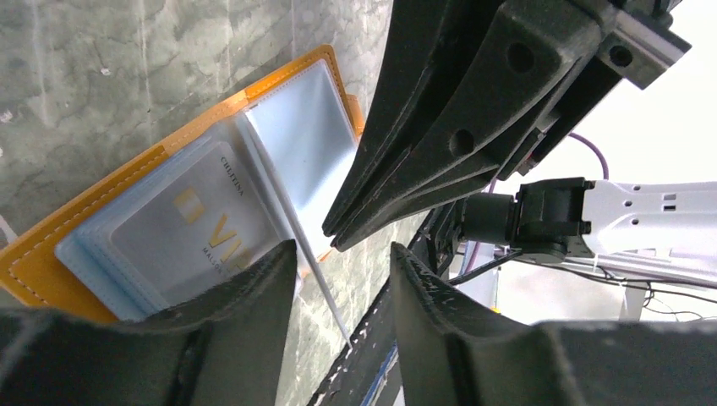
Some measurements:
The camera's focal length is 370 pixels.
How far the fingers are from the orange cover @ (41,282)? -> 9.6 centimetres
